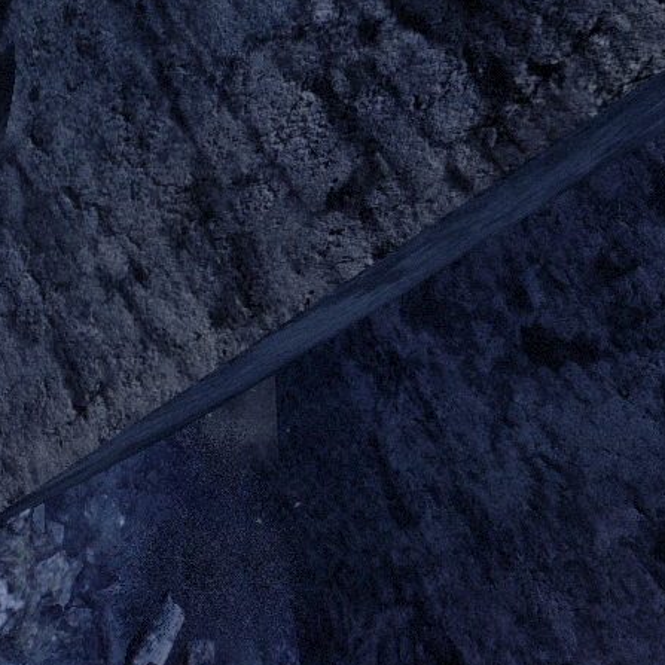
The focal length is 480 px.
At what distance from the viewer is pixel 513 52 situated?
1.12 m

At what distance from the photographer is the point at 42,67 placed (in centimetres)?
156

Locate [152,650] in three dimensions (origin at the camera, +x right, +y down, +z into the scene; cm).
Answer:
(-109, 187, 295)

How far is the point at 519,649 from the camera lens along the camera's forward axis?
3.44 metres

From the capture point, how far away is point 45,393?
1746mm

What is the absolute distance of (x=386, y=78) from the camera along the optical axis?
122 cm

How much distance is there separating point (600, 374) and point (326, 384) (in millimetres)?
1916

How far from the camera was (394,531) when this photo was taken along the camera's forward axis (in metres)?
3.99

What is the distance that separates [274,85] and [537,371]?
2.87 m

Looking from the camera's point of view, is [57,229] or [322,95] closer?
[322,95]

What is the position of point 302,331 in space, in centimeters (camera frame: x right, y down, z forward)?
(-13, -1, 195)

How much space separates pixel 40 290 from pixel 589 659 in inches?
144

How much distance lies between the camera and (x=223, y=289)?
1447mm

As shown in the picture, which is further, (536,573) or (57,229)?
(536,573)

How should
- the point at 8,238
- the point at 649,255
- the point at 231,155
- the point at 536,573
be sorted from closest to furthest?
the point at 231,155
the point at 8,238
the point at 649,255
the point at 536,573

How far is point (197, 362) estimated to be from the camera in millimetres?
1512

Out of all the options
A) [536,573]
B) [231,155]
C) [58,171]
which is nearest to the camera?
[231,155]

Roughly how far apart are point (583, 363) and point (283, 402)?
2256mm

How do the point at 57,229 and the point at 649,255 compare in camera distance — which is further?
the point at 649,255

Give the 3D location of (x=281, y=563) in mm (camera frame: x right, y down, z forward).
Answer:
(-453, 1901, 4190)

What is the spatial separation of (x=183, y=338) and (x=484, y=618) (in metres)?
3.20

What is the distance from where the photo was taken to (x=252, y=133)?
4.43 feet

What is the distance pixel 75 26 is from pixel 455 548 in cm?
398
